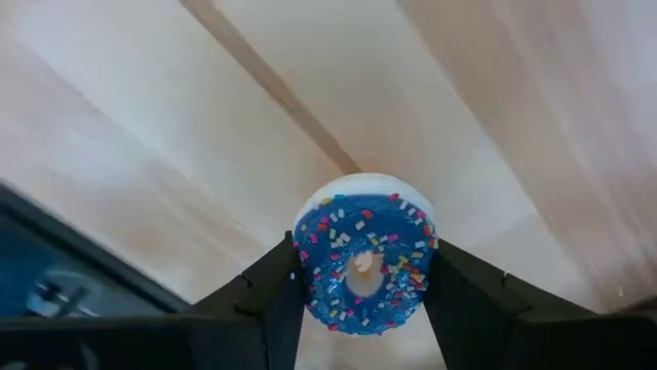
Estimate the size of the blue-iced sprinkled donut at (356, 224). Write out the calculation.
Actual size ≈ 3.4 cm
Edges: (304, 266), (430, 263)
Size in the image = √((430 - 304)² + (266 - 263)²) = 126 px
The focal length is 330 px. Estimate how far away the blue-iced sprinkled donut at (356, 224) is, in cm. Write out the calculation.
Depth = focal length × actual size / size in the image = 330 × 3.4 / 126 = 8.9 cm
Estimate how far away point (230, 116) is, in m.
0.10
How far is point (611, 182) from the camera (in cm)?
10.7
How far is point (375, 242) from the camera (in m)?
0.09
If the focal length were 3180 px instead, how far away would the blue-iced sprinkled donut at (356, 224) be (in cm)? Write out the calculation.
Depth = focal length × actual size / size in the image = 3180 × 3.4 / 126 = 85.8 cm
